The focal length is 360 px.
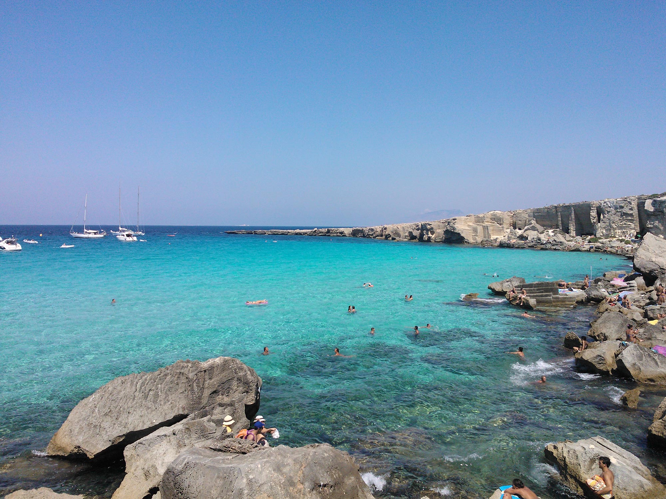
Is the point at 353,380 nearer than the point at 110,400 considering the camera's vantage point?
No

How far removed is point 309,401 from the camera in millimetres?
10102

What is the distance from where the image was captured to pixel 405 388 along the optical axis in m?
11.0

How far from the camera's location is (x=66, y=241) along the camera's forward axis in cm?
7438

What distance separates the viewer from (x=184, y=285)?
27.8 m

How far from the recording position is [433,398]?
405 inches

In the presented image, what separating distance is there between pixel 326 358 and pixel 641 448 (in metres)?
9.03

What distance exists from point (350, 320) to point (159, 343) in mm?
8989

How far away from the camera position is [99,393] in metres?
7.87

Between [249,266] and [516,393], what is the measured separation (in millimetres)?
32502

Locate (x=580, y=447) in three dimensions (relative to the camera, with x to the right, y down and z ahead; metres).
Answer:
(4.76, 3.82, 6.91)

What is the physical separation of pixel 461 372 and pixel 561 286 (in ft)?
55.5

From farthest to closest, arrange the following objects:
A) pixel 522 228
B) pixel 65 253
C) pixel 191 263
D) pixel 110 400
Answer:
pixel 522 228, pixel 65 253, pixel 191 263, pixel 110 400

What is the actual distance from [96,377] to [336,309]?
40.0 ft

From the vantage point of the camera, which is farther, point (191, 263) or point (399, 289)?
point (191, 263)

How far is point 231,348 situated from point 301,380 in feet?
14.1

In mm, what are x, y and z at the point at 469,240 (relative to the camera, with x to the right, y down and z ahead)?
(26387, -1703, 69250)

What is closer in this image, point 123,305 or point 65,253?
point 123,305

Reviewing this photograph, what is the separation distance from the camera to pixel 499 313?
789 inches

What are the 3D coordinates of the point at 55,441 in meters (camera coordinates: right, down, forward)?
(-5.82, 4.04, 7.54)

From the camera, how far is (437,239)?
76000 millimetres

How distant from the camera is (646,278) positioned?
75.4 ft

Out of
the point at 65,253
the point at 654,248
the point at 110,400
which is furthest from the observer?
the point at 65,253
